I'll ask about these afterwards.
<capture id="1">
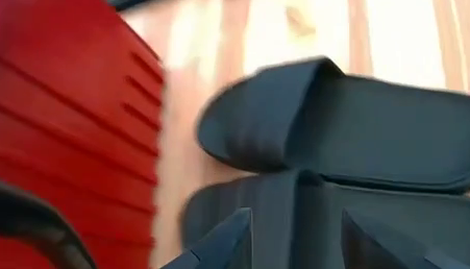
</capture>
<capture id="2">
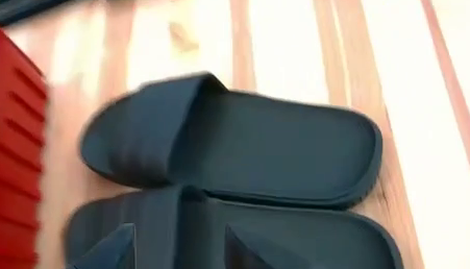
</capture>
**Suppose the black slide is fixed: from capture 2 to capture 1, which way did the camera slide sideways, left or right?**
left

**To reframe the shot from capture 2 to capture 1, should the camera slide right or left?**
left

